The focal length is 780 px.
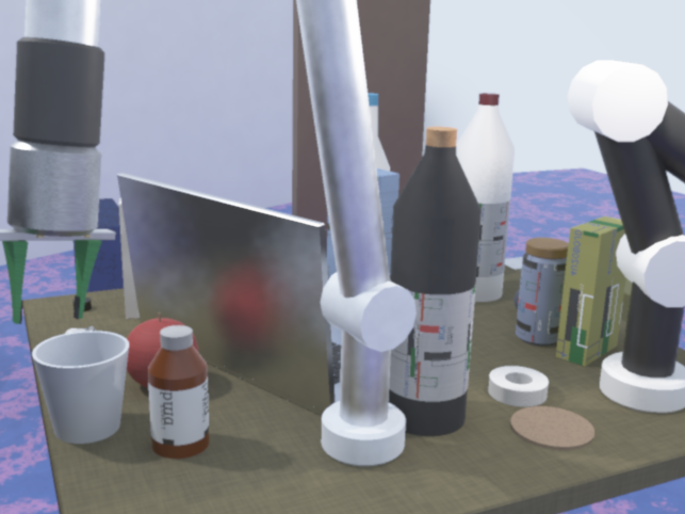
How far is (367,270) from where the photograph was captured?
70.4cm

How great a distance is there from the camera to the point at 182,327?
75.7 cm

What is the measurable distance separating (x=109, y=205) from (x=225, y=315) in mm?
1807

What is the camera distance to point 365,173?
2.209 feet

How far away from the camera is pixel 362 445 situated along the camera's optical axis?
0.74 m

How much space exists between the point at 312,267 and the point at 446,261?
0.435ft

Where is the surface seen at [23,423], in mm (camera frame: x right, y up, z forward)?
(-976, -511, 2406)

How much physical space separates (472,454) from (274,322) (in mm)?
249

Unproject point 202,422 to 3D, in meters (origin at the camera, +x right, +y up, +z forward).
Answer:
(-0.136, -0.161, 0.762)

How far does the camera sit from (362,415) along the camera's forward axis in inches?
29.52

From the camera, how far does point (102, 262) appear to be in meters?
2.35

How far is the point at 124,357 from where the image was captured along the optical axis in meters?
0.78

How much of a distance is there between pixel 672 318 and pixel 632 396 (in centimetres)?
9.7

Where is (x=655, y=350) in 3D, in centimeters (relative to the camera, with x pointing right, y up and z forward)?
(34.7, -10.3, 86.5)

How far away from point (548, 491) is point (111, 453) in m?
0.42

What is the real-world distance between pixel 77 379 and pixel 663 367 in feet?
2.04

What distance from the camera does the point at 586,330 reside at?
0.97 metres

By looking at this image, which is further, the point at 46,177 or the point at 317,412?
the point at 317,412

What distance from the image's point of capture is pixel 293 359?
84.5 cm
